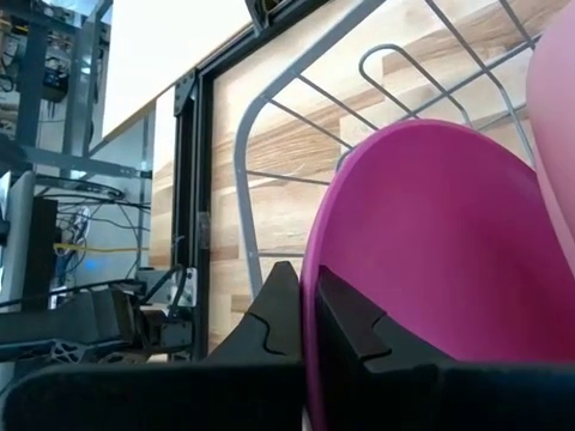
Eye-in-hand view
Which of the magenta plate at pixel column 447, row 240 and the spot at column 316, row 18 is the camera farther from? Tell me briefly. My answer is the spot at column 316, row 18.
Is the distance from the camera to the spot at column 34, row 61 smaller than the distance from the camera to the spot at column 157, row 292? No.
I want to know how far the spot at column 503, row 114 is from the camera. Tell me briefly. Its depth is about 28.4 cm.
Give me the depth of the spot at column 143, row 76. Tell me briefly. It's 83.4 cm away.
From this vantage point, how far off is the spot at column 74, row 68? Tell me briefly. 287.2 cm from the camera.
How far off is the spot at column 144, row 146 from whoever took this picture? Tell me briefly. Around 282.1 cm.
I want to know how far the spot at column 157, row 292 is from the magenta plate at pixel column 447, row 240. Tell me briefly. Somewhere around 48.5 cm.
